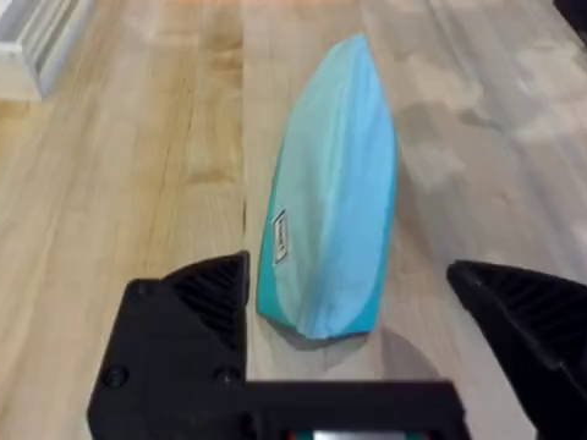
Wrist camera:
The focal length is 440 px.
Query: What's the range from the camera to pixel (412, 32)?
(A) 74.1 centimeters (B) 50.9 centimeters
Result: (B)
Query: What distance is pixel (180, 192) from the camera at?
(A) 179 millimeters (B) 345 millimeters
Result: (B)
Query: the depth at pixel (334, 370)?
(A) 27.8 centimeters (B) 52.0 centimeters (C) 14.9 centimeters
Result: (A)
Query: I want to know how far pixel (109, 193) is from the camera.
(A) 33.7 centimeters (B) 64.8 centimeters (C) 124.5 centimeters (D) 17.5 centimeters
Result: (A)
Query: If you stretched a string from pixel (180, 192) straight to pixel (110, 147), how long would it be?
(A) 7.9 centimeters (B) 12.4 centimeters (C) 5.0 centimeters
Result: (A)
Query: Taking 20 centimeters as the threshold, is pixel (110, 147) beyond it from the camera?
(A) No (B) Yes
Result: (B)
